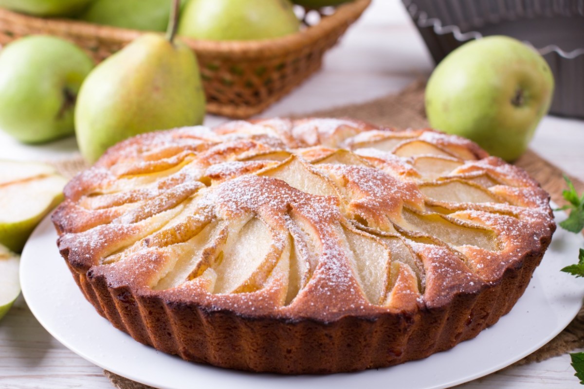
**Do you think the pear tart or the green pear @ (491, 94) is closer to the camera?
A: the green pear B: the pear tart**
B: the pear tart

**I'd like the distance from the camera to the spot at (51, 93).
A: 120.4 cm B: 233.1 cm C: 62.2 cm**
C: 62.2 cm

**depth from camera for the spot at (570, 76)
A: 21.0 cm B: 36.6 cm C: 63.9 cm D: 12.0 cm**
C: 63.9 cm

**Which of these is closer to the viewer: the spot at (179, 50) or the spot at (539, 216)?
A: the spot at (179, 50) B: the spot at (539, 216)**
B: the spot at (539, 216)

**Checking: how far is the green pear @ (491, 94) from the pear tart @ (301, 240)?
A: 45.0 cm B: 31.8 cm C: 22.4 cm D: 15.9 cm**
C: 22.4 cm

